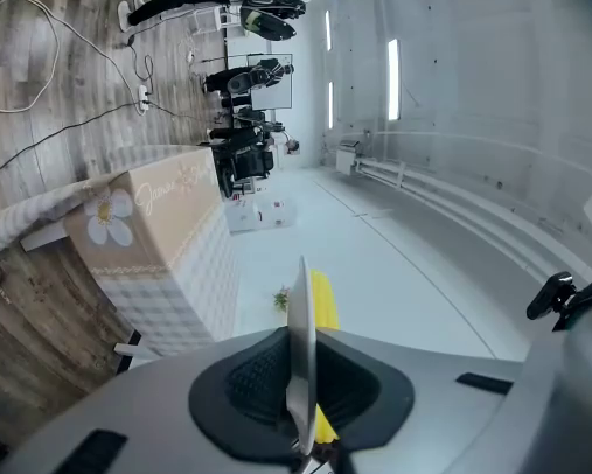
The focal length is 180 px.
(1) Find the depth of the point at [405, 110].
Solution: 164.7 centimeters.
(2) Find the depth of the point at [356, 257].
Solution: 124.0 centimeters.
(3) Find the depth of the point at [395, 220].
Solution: 166.2 centimeters.
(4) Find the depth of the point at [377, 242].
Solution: 137.8 centimeters.
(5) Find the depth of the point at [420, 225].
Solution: 155.9 centimeters.
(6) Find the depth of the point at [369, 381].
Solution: 5.4 centimeters.
